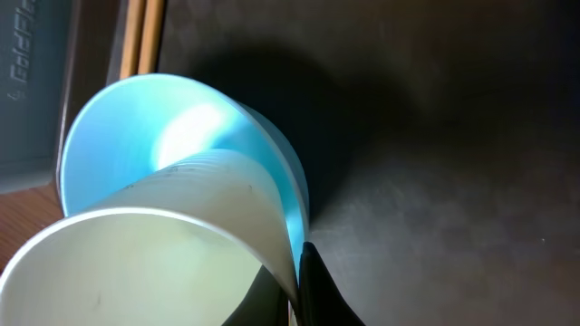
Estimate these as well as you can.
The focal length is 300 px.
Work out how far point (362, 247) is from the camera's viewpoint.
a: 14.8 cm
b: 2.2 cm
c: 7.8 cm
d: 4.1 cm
a
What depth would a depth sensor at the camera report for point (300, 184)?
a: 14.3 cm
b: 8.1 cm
a
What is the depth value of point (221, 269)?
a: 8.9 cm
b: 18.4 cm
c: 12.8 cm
c
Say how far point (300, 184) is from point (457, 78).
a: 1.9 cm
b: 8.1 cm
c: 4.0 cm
b
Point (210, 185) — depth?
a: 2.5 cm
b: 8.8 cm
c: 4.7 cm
b
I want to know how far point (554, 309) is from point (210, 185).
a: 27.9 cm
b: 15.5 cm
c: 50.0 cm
b
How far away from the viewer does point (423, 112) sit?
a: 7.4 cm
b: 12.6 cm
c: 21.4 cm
b
